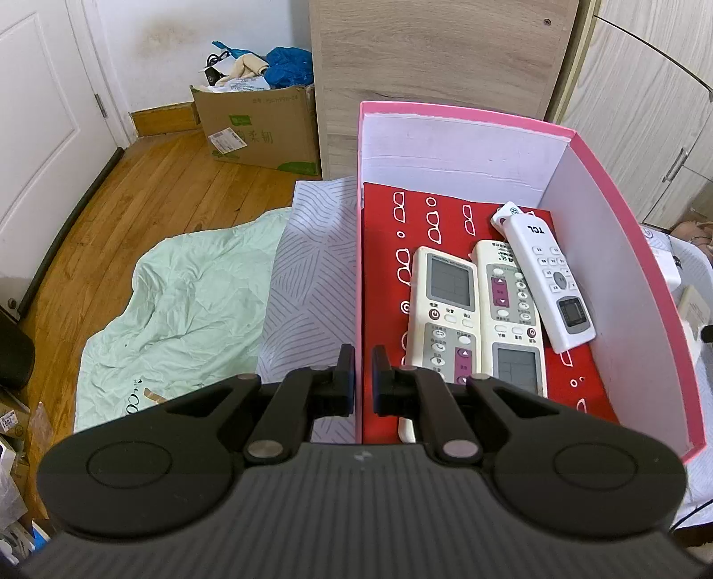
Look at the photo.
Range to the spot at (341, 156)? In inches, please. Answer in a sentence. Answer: The spot at (341, 156) appears at a camera distance of 27.6 inches.
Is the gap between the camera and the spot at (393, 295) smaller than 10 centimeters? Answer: nope
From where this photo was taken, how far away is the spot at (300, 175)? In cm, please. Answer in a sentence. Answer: In camera coordinates, the spot at (300, 175) has a depth of 87.0 centimeters.
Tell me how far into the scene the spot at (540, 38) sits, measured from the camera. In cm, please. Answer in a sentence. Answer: The estimated depth of the spot at (540, 38) from the camera is 40.3 centimeters.
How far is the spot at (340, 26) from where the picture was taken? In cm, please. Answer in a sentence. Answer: The spot at (340, 26) is at a depth of 45.4 centimeters.
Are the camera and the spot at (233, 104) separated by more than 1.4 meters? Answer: nope
